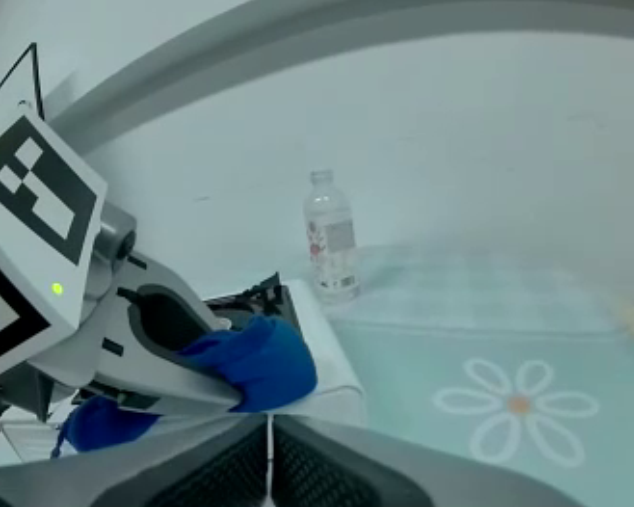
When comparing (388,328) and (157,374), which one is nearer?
(157,374)

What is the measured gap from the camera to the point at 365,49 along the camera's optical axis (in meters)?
0.74

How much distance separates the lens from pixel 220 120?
88.4 centimetres

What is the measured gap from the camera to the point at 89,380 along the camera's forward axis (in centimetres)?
9.0

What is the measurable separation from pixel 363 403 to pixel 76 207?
0.22 m

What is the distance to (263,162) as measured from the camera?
897mm

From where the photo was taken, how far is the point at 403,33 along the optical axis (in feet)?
2.31

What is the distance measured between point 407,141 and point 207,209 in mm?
694

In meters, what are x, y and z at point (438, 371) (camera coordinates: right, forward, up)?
(0.141, 0.312, -0.132)

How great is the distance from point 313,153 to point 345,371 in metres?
0.75

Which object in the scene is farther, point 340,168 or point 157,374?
point 340,168

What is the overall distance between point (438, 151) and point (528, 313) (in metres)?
0.54

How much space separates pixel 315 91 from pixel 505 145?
55.7 centimetres

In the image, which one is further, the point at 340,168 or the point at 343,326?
the point at 340,168

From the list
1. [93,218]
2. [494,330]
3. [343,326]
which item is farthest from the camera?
[343,326]

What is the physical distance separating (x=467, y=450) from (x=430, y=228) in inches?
27.83

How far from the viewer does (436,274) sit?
597 mm

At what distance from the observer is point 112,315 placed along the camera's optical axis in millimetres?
123

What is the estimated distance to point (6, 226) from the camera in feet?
0.19

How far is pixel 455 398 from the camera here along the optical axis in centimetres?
26.7

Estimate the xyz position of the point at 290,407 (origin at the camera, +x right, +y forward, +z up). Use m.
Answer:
(-0.017, 0.188, -0.108)

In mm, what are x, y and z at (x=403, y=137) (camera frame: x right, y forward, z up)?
(247, 787, 323)

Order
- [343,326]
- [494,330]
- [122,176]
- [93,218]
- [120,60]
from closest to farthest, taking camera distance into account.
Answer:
[93,218], [494,330], [343,326], [120,60], [122,176]
